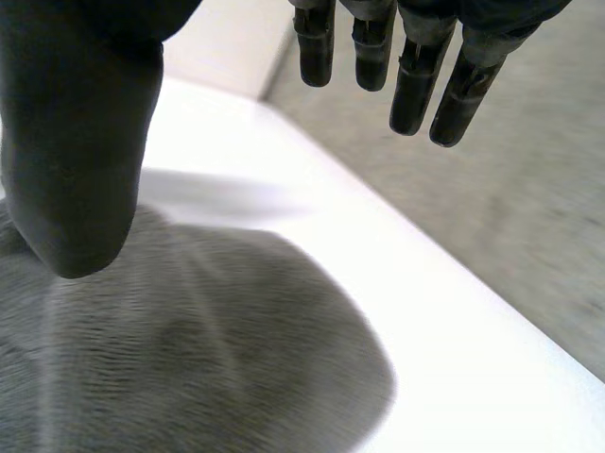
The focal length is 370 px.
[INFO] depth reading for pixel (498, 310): 550 mm
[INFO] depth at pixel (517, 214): 573 mm
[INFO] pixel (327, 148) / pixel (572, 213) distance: 459 mm
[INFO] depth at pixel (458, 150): 629 mm
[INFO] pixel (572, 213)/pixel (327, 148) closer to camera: pixel (572, 213)
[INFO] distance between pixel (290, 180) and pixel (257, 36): 414 mm
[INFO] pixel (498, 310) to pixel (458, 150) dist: 266 mm
